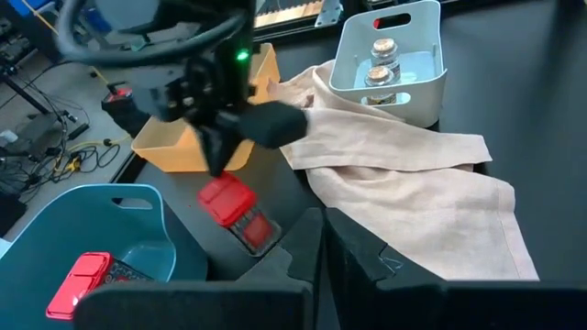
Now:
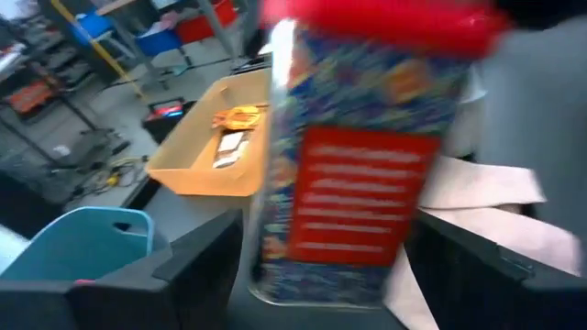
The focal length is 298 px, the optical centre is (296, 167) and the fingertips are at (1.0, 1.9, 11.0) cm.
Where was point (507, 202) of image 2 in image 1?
[462, 162]
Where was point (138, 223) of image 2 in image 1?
[143, 197]
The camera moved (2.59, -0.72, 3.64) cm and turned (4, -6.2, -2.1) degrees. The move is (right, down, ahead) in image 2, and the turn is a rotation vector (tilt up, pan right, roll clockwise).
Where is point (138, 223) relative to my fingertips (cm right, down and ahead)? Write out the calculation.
In image 1: (143, 197)
Lens distortion: small
Corrected for the turn = (143, 197) rotated by (-4, 6.2, 2.1) degrees = (179, 211)
Disparity in x = 179 − 138 = 41 px
Pixels from centre = 179 − 296 = -117 px
Depth = (focal length × move right − pixels from centre × move ahead) ÷ disparity = (298 × 2.59 − (-117) × 3.64) ÷ 41 = (771.82 − (-425.88)) ÷ 41 = 1197.7 ÷ 41 = 29.2 cm
Right of the camera = (x − centre x) × depth ÷ focal length = (138 − 296) × 29.2 ÷ 298 = -15.5 cm
Down from the camera = (y − centre y) × depth ÷ focal length = (223 − 167) × 29.2 ÷ 298 = 5.5 cm
From the fingertips = (right, down, depth) − fingertips = (-15.5, 5.5, 29.2) − (1.0, 1.9, 11.0) = (-16.5, 3.6, 18.2) cm
If I closed now, would that point be between the fingertips? no
